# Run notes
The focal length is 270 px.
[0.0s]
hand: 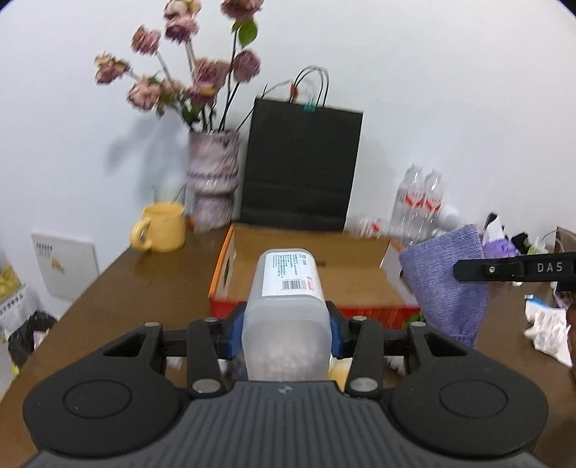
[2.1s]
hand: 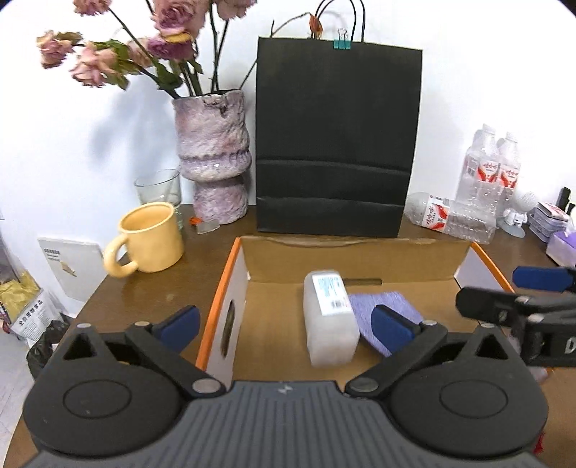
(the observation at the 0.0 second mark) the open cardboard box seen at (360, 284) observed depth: 20 in
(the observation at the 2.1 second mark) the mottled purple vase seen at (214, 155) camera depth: 16 in
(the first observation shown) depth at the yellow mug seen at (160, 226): 20 in
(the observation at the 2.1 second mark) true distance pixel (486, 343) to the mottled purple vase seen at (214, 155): 17 in
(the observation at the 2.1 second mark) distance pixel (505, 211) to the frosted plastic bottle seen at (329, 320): 22 in
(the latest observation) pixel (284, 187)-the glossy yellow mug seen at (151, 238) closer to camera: The glossy yellow mug seen at (151, 238)
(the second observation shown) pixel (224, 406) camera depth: 2 in
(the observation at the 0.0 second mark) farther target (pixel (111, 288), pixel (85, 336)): Pixel (111, 288)
